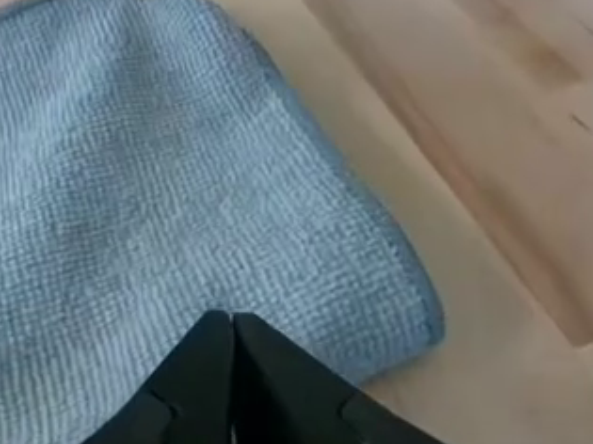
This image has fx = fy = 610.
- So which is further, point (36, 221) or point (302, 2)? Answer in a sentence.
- Point (302, 2) lies farther out.
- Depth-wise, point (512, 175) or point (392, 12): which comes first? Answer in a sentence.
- That's point (512, 175).
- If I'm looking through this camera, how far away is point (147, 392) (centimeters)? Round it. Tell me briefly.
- Roughly 7 cm.
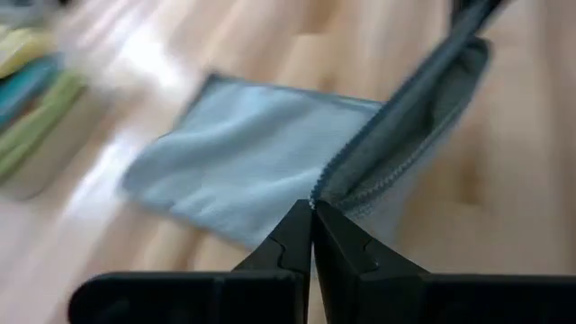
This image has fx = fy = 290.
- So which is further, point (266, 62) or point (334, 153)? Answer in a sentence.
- Point (266, 62) lies farther out.
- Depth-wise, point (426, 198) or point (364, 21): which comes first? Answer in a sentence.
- That's point (426, 198).
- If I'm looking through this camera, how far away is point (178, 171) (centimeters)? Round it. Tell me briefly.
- Roughly 25 cm.
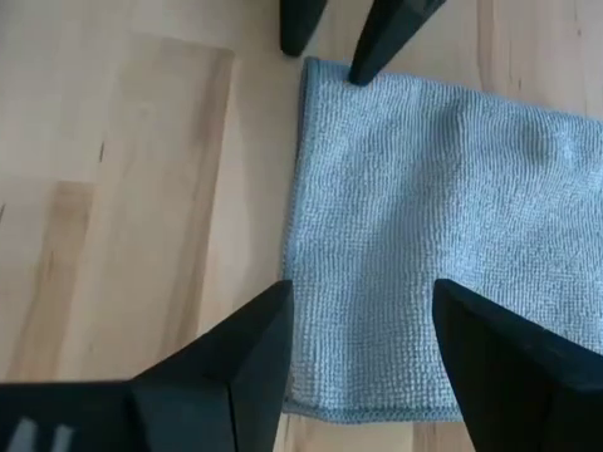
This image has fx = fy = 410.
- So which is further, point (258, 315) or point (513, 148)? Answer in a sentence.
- Point (513, 148) lies farther out.
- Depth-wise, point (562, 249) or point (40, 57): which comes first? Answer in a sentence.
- That's point (40, 57).
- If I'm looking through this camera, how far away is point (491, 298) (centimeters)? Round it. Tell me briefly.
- Roughly 18 cm.
